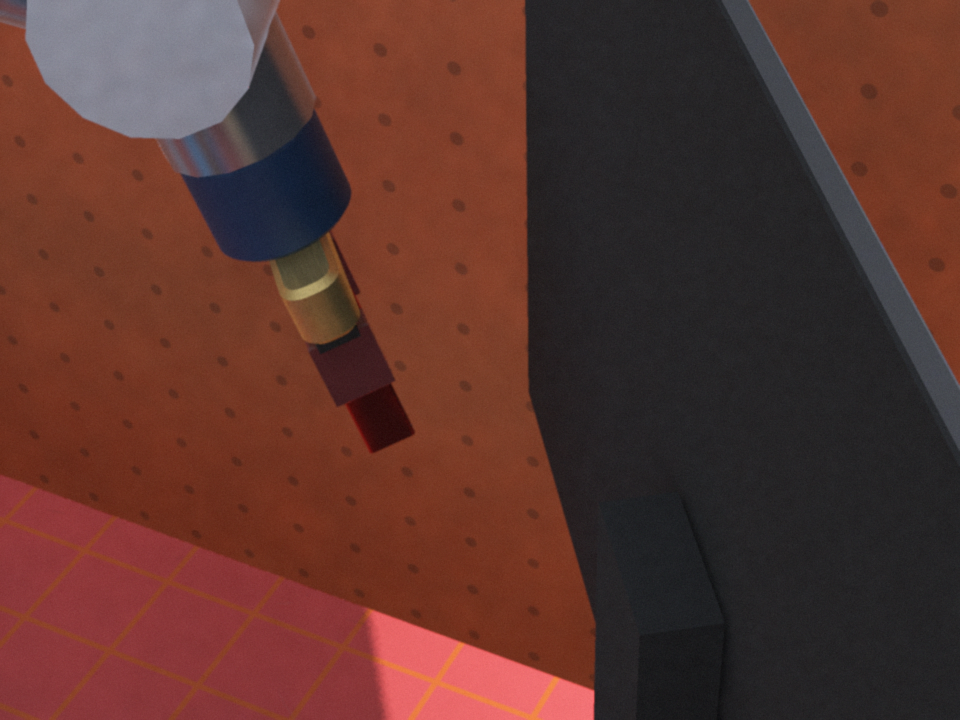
the point at (407, 519) depth (from camera): 1.196 m.
the point at (149, 37) camera range: 0.715 m.
the point at (407, 434) depth (from camera): 0.855 m.
depth reading for the point at (342, 147): 1.033 m.
